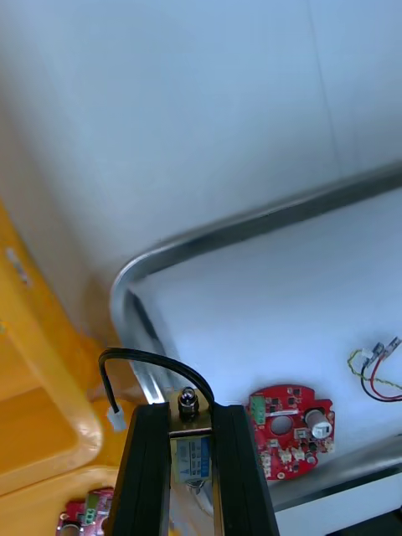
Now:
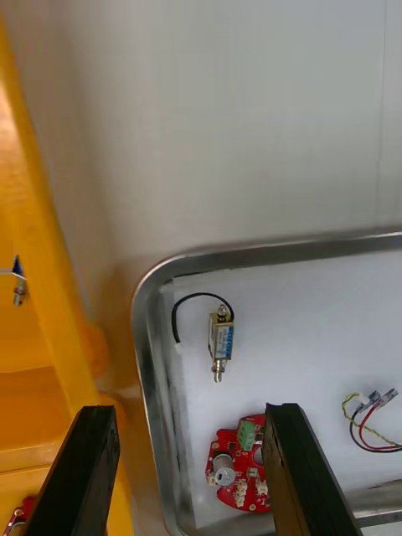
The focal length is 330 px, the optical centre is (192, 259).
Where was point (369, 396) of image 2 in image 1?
[373, 349]
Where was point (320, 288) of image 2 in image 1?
[298, 255]
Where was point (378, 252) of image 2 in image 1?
[348, 207]
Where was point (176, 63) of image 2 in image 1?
[96, 64]
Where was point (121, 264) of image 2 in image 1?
[95, 273]
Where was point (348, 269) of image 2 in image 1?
[323, 229]
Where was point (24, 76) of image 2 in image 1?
out of view
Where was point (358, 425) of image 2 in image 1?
[369, 379]
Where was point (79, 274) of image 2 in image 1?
[58, 291]
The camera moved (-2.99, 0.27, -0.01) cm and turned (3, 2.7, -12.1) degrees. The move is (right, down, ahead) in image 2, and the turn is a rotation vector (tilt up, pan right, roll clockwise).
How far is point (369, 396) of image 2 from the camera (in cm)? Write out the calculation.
In image 1: (373, 349)
Lens distortion: small
With the camera's turn undone = (373, 349) rotated by (-3, -2.7, 12.1) degrees = (332, 400)
Disparity in x = 332 - 369 = -37 px
Pixels from centre = 332 - 192 = 140 px
Depth = (focal length * move right - pixels from centre * move ahead) / disparity = (330 * (-2.99) - 140 * (-0.01)) / (-37) = (-986.7 - (-1.4)) / (-37) = -985.3 / (-37) = 26.6 cm
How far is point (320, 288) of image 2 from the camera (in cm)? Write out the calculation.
In image 1: (298, 255)
Lens distortion: small
With the camera's turn undone = (298, 255) rotated by (-3, -2.7, 12.1) degrees = (278, 293)
Disparity in x = 278 - 320 = -42 px
Pixels from centre = 278 - 192 = 86 px
Depth = (focal length * move right - pixels from centre * move ahead) / disparity = (330 * (-2.99) - 86 * (-0.01)) / (-42) = (-986.7 - (-0.86)) / (-42) = -985.84 / (-42) = 23.5 cm
